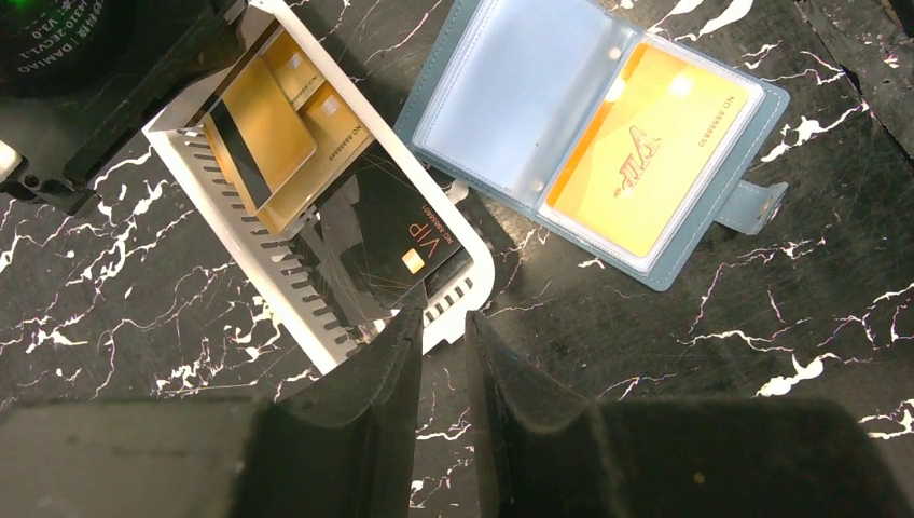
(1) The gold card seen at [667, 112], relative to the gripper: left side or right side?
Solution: Right
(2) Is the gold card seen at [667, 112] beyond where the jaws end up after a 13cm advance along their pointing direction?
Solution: No
